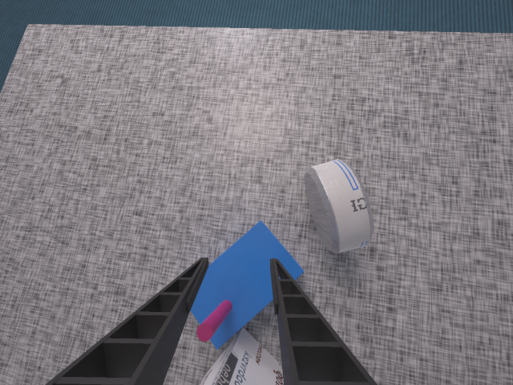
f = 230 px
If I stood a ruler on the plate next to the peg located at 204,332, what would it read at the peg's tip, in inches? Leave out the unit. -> 2.4
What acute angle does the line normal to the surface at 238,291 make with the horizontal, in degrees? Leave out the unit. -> 90
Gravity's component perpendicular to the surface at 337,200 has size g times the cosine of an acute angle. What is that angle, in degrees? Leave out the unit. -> 0
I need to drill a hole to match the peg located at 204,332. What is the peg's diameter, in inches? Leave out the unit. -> 0.4
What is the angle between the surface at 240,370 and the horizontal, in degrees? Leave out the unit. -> 90
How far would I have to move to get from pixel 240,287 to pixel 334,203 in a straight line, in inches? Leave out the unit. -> 4.5
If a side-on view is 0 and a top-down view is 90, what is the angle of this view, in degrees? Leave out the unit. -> 77
